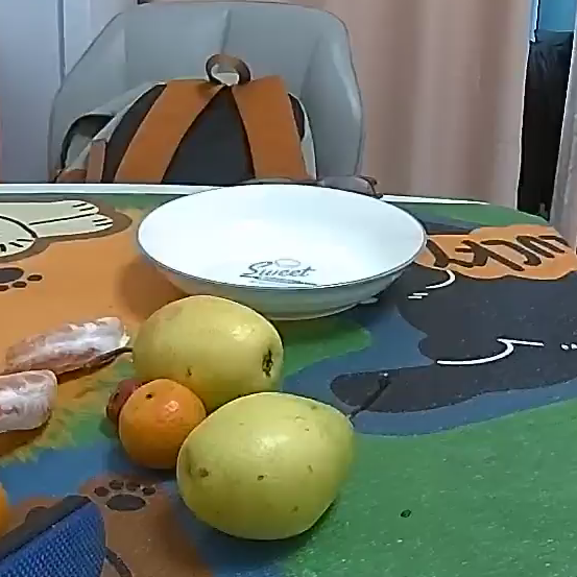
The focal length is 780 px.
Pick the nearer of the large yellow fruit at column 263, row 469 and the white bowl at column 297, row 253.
the large yellow fruit
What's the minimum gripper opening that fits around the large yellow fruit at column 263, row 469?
65 mm
